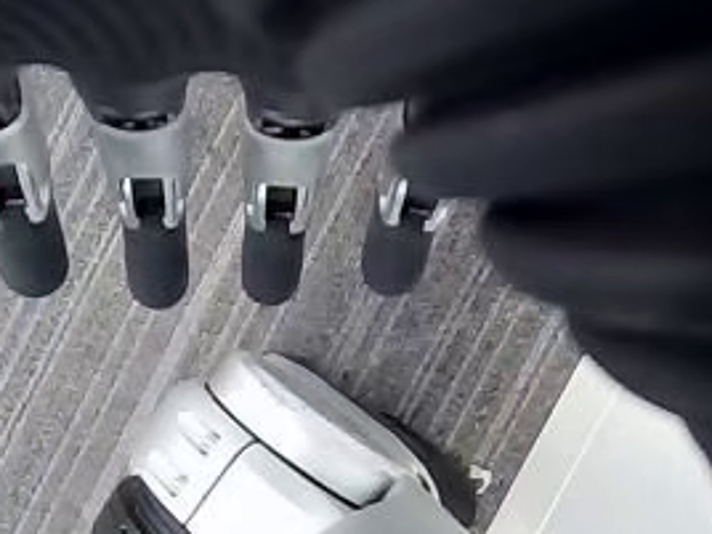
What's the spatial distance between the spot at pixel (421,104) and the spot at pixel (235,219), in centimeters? 46.1 centimetres
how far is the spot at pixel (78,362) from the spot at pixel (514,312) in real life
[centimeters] 28.4 centimetres
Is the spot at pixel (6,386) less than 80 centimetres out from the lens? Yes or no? yes
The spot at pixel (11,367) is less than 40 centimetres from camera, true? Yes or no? no
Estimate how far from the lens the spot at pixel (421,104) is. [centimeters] 6.3 centimetres
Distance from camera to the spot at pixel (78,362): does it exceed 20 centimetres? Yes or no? yes
